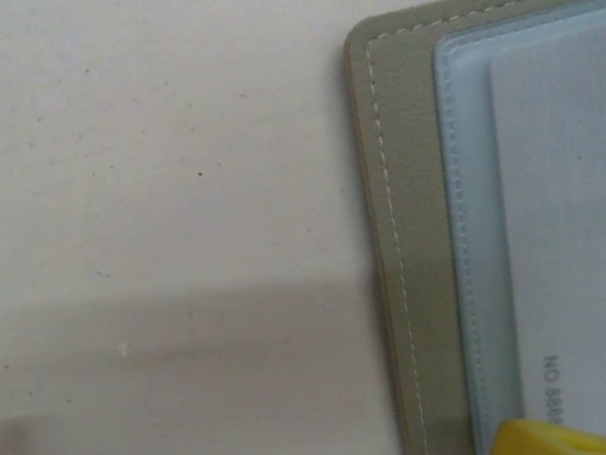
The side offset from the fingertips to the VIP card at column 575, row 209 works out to 0.060 metres to the right.
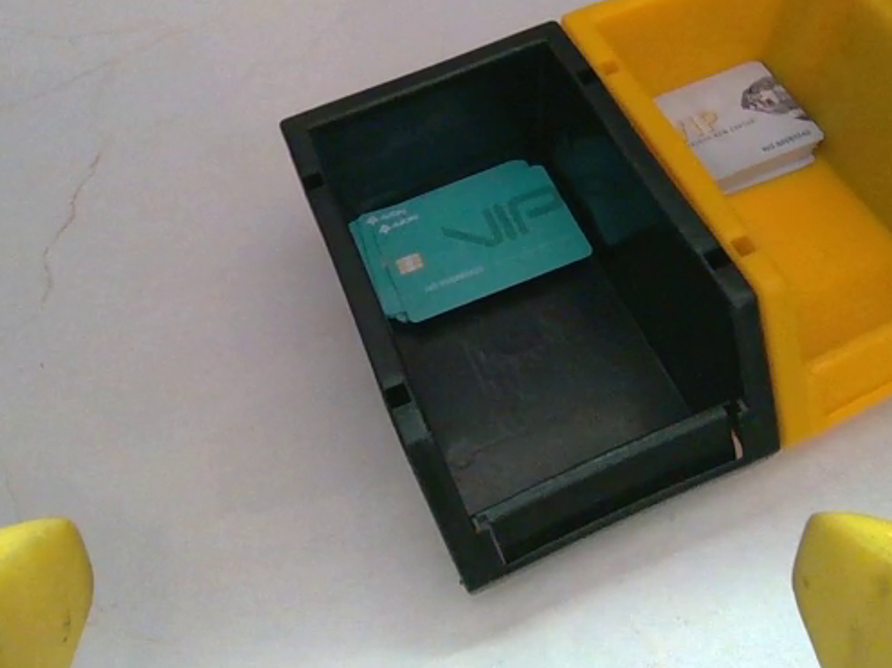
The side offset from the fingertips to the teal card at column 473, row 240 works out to 0.017 metres to the right.
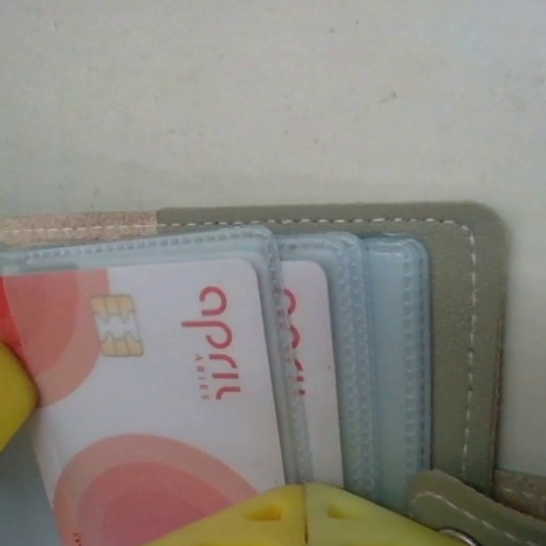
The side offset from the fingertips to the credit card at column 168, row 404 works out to 0.024 metres to the left.
